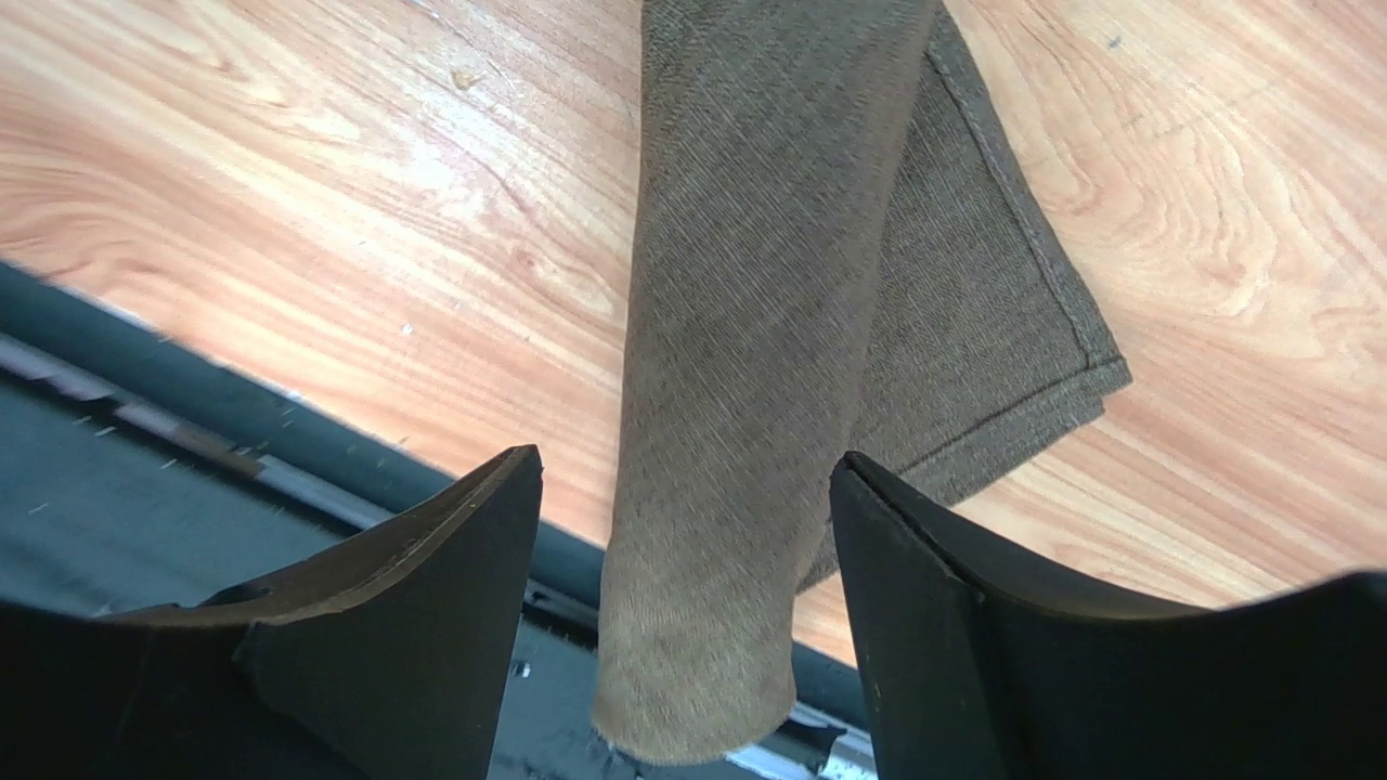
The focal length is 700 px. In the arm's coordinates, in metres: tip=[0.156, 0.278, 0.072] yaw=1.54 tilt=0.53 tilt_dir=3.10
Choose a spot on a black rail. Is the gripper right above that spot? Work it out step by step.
Black rail: pixel (325, 493)
Going straight down, the gripper lands at: (682, 422)
Gap right in the image: about -0.123 m
Gap up in the image: about -0.048 m
Image right, in the arm's axes = (cos(yaw), sin(yaw)) = (cos(1.54), sin(1.54)) = (0.031, 1.000)
Image up, in the arm's axes = (-sin(yaw), cos(yaw)) = (-1.000, 0.031)
Move = gap right * image right + gap up * image up = -0.123 * (0.031, 1.000) + (-0.048) * (-1.000, 0.031) = (0.044, -0.124) m
Target = tip + move = (0.156, 0.278) + (0.044, -0.124) = (0.200, 0.154) m
Length of the move = sqrt(0.044^2 + (-0.124)^2) = 0.132 m
Lined up (within 0.02 m)? 0.132 >= 0.02, so no
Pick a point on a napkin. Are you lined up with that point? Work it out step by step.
Napkin: pixel (749, 326)
Going straight down, the gripper lands at: (682, 422)
Gap right in the image: about 0.016 m
Gap up in the image: about 0.024 m
Image right, in the arm's axes = (cos(yaw), sin(yaw)) = (cos(1.54), sin(1.54)) = (0.031, 1.000)
Image up, in the arm's axes = (-sin(yaw), cos(yaw)) = (-1.000, 0.031)
Move = gap right * image right + gap up * image up = 0.016 * (0.031, 1.000) + 0.024 * (-1.000, 0.031) = (-0.024, 0.017) m
Target = tip + move = (0.156, 0.278) + (-0.024, 0.017) = (0.132, 0.295) m
Length of the move = sqrt((-0.024)^2 + 0.017^2) = 0.029 m
Lined up (within 0.02 m)? 0.029 >= 0.02, so no
